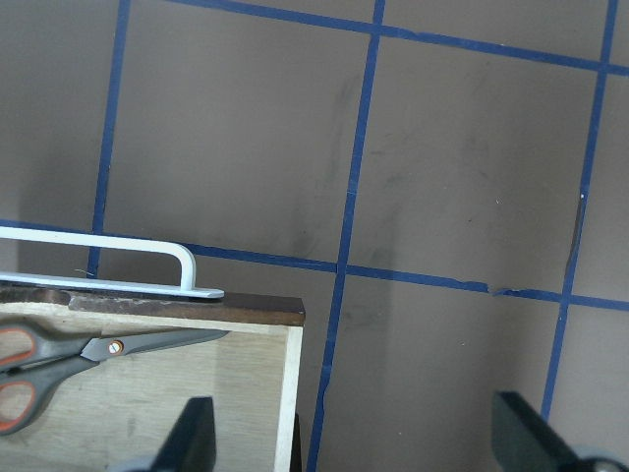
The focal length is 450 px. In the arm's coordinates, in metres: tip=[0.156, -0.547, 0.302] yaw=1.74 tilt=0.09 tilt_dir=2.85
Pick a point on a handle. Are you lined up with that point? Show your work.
Handle: at (40, 381)
Spot straight below the gripper: (317, 290)
Offset right in the image: about -0.204 m
Offset up in the image: about -0.044 m
Image right, in the arm's axes = (cos(yaw), sin(yaw)) = (cos(1.74), sin(1.74)) = (-0.168, 0.986)
Image up, in the arm's axes = (-sin(yaw), cos(yaw)) = (-0.986, -0.168)
Move = offset right * image right + offset up * image up = -0.204 * (-0.168, 0.986) + (-0.044) * (-0.986, -0.168) = (0.078, -0.194) m
Target = tip + move = (0.156, -0.547) + (0.078, -0.194) = (0.234, -0.741) m
Distance to move = sqrt(0.078^2 + (-0.194)^2) = 0.209 m
Lined up (within 0.02 m)? 0.209 >= 0.02, so no
